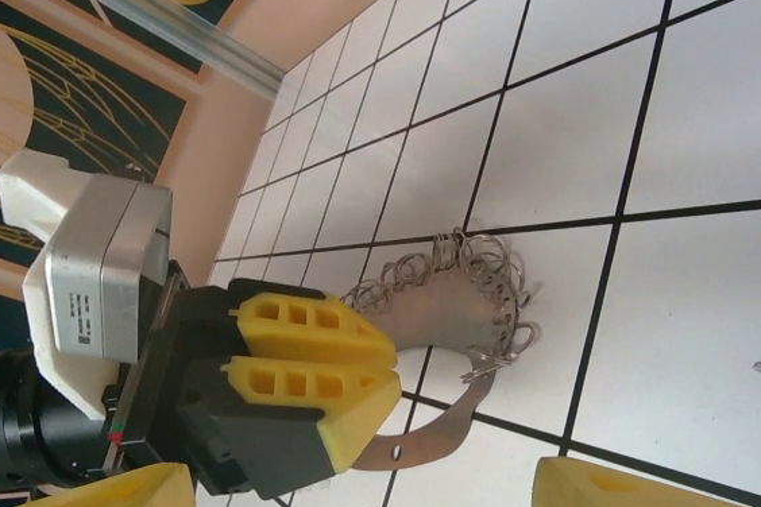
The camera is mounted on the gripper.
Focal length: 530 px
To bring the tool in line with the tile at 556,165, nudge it right.
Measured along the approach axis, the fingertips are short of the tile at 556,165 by 21cm.
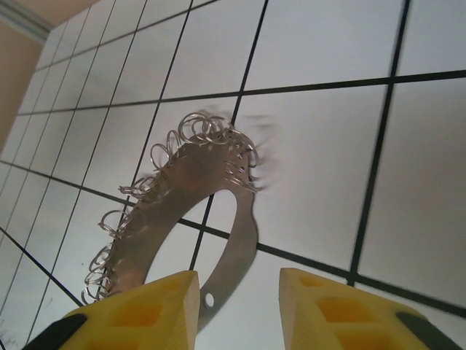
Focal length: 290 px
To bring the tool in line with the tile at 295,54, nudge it right.
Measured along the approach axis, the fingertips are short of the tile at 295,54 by 14cm.
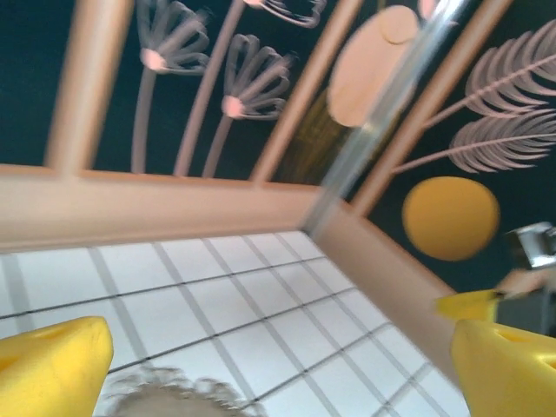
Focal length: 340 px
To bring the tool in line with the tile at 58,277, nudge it left.
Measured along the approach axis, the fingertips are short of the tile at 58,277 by 28cm.
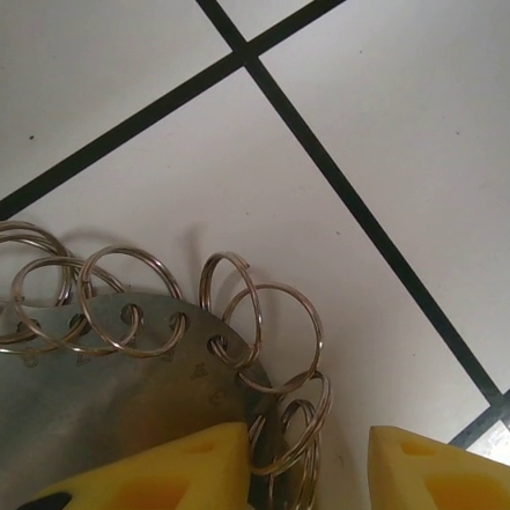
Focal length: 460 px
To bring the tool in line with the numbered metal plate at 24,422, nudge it left.
